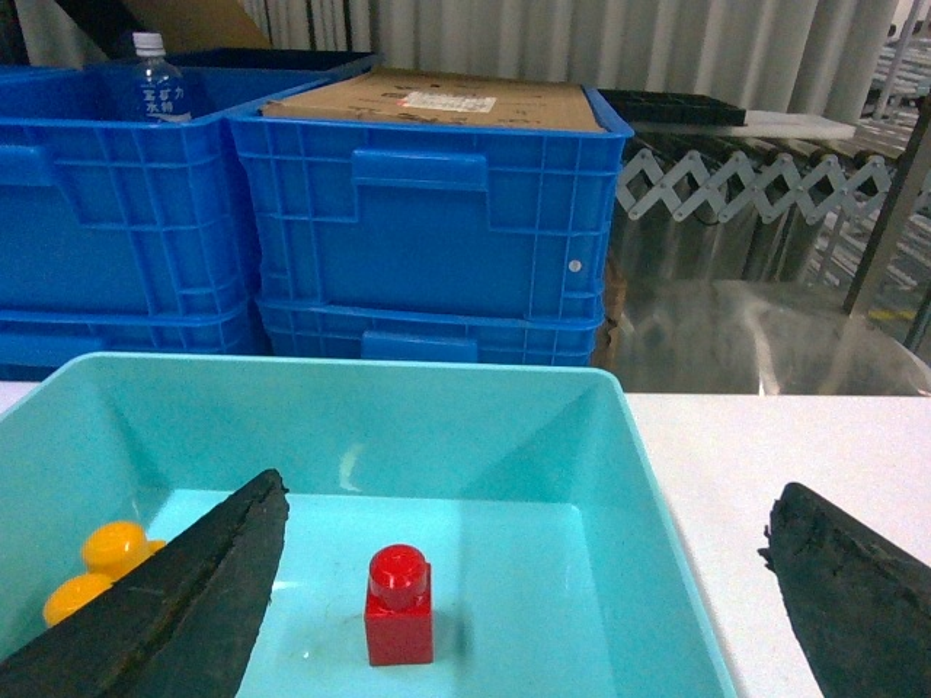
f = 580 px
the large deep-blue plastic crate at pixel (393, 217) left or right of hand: left
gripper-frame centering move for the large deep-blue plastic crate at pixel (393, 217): left 3 inches; down 3 inches
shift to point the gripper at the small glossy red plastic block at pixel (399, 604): left 2 inches; down 6 inches
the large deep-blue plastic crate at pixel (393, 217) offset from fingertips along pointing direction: 16 inches
